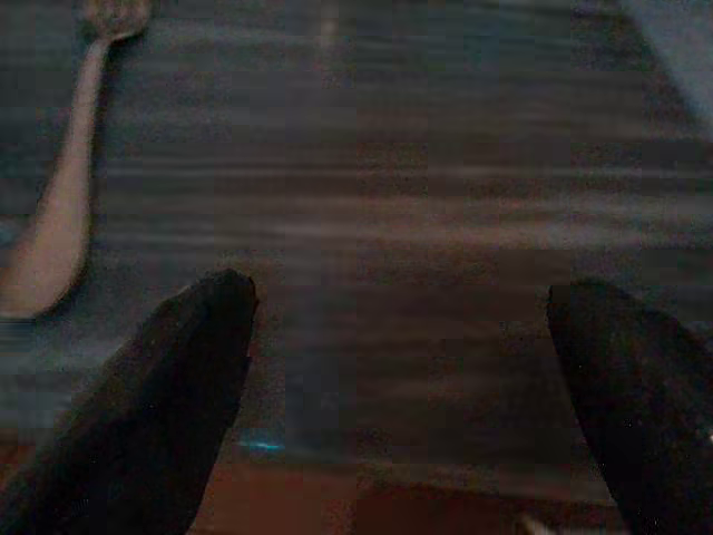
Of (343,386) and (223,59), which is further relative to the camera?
(223,59)

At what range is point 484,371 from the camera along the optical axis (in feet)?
0.364

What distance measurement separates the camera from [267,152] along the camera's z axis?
0.153m

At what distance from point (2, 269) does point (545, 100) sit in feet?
0.642

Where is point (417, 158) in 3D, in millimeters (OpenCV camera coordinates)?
(22, -35, 156)

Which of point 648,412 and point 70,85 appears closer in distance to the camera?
point 648,412

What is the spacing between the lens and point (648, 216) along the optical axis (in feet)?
0.487

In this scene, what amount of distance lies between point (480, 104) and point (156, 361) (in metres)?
0.159

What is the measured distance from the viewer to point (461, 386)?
0.109m

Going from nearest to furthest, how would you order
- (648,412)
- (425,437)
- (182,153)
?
(648,412) < (425,437) < (182,153)

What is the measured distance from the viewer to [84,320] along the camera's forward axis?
0.112 meters

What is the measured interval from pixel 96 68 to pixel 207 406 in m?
0.152

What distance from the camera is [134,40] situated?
0.181 meters

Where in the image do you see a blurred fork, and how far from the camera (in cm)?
(61, 213), 12.9 cm

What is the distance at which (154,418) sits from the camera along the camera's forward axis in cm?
6.1

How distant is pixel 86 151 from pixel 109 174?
0.013 m

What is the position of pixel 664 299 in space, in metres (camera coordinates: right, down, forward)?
(0.090, 0.011, 0.129)

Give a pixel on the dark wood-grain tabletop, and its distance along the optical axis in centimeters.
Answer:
(423, 190), 14.8 centimeters

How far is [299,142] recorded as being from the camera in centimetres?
15.7
